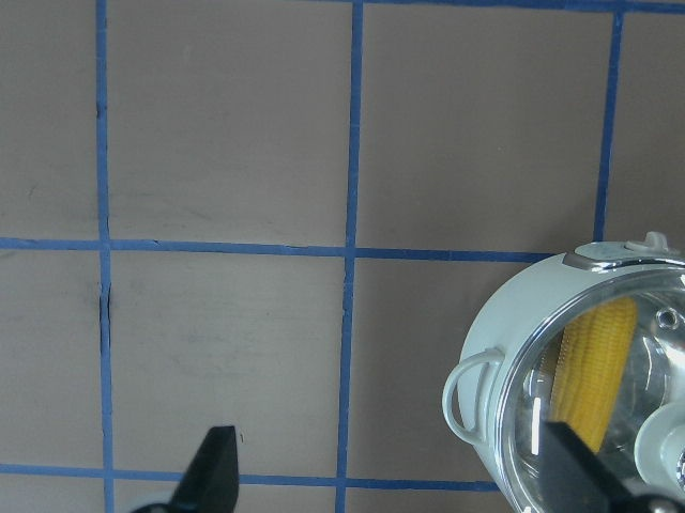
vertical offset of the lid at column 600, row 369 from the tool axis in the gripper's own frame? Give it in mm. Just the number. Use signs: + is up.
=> -56
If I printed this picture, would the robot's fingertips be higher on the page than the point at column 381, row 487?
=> yes
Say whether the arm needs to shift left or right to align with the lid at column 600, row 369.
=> right
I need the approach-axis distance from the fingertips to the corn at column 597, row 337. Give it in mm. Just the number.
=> 232
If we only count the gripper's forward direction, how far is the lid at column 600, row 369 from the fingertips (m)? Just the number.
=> 0.230
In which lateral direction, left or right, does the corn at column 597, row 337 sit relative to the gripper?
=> right
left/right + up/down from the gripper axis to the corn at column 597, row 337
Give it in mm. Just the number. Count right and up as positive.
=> 189, -31
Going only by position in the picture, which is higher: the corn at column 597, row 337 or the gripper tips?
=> the corn at column 597, row 337
